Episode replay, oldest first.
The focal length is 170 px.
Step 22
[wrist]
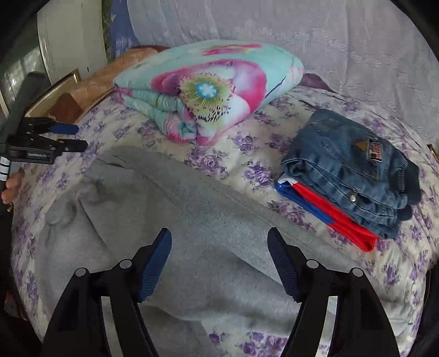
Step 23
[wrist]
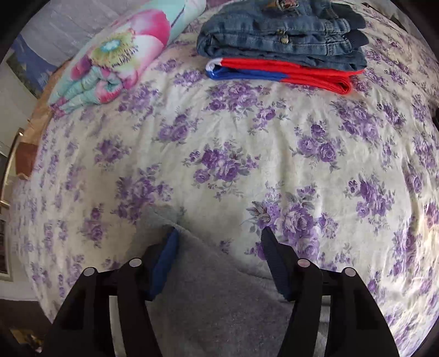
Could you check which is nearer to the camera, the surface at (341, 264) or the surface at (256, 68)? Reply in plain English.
The surface at (341, 264), it seems.
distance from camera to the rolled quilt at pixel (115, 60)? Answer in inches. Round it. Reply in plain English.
Looks like 7 inches.
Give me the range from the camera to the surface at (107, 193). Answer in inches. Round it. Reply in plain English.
Depth: 7 inches.
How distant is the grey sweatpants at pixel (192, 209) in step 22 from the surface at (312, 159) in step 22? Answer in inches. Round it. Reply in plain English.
Around 7 inches.
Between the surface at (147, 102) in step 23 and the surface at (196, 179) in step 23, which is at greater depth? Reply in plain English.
The surface at (147, 102) in step 23, it's more distant.
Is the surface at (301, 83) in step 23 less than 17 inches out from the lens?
Yes.
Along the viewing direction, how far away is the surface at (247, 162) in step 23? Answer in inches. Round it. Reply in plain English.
About 6 inches.
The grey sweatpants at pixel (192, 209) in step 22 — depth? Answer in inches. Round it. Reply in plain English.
It's 8 inches away.
